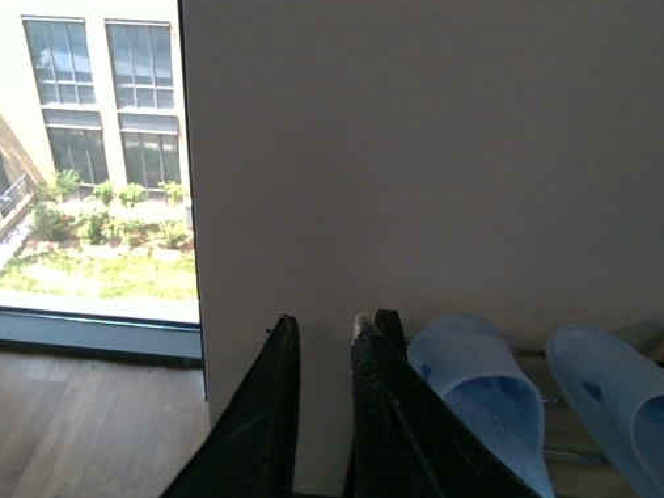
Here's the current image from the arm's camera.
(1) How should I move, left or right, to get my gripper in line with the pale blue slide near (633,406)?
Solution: Right.
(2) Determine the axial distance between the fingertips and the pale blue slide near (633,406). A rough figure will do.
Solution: 8 inches.
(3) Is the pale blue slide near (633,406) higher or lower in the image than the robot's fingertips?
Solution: Lower.
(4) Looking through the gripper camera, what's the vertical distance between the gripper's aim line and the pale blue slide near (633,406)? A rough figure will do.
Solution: Down by 10 inches.
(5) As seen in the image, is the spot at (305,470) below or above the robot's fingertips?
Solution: Below.
